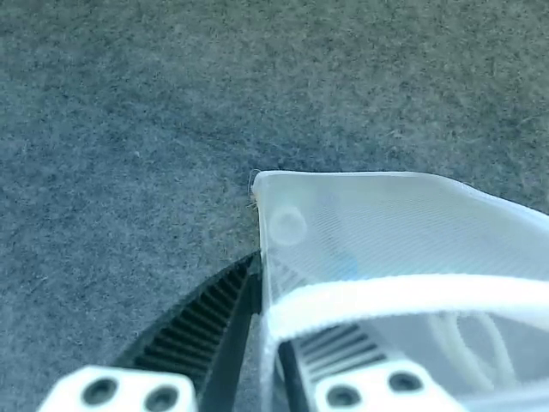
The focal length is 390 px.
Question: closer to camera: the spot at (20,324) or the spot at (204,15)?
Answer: The spot at (20,324).

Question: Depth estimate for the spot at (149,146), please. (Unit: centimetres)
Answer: It's roughly 30.2 cm from the lens.

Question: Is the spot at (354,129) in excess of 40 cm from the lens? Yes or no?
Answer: no

